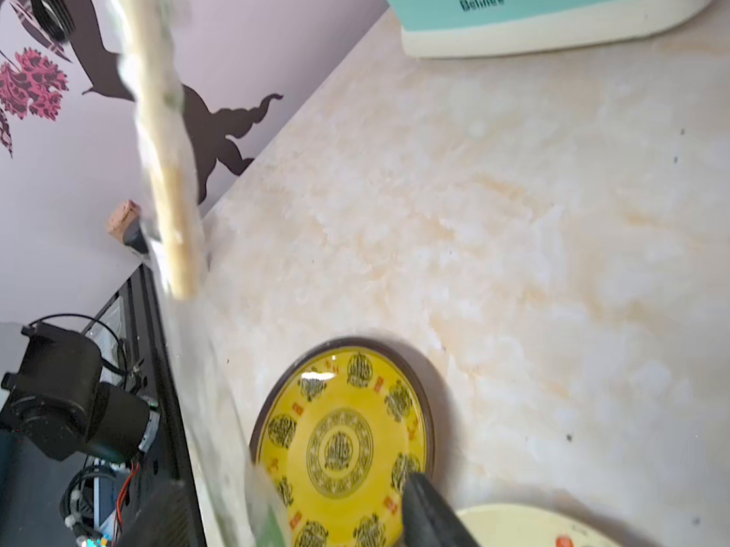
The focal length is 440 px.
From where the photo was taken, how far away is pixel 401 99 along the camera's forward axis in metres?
0.498

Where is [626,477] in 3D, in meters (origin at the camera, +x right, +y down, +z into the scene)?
(0.119, 0.089, 0.234)

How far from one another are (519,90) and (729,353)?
24.8 centimetres

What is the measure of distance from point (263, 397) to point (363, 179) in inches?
8.92

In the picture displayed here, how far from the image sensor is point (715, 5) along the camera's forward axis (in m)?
0.342

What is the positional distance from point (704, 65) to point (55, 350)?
1.727 ft

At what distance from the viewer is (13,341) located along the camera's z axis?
0.329 metres

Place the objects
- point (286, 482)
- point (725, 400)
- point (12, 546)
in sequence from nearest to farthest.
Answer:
point (725, 400) < point (286, 482) < point (12, 546)

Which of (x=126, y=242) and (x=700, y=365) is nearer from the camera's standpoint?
(x=700, y=365)

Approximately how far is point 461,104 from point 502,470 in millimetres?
306

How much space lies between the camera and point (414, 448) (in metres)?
0.286

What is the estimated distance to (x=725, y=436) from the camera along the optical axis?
0.742 ft

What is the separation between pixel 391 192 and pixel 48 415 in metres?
0.349

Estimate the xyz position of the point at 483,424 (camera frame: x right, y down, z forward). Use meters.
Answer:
(0.066, 0.082, 0.279)

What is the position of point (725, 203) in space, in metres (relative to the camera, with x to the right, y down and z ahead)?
(0.191, -0.037, 0.274)

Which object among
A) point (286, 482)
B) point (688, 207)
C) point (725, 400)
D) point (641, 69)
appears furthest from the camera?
point (641, 69)

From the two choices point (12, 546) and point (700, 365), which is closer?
point (700, 365)

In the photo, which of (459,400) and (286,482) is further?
(286,482)

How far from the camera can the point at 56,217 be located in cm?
57.9

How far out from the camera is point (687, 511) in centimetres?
21.9

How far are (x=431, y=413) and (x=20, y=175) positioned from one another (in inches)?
23.73

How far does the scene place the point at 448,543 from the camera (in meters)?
0.081

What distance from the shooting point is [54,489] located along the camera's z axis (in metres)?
0.485
